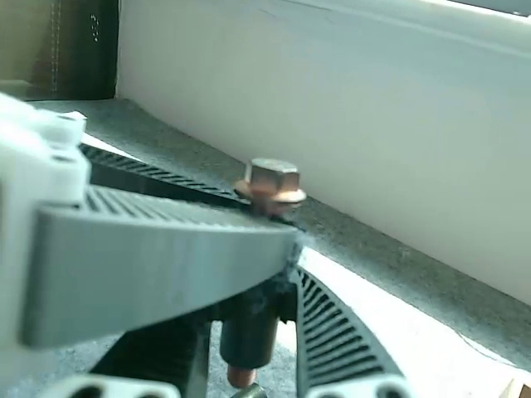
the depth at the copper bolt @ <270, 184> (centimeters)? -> 10.3 centimeters
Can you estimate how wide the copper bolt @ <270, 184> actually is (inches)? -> 0.7 inches
